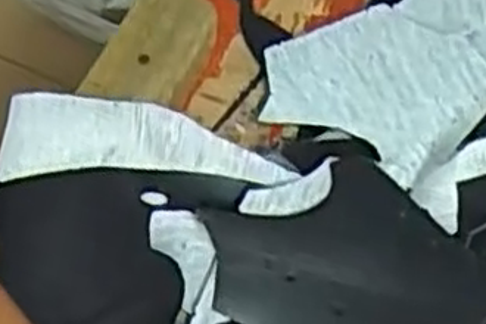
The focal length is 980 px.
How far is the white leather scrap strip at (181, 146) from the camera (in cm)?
46.8
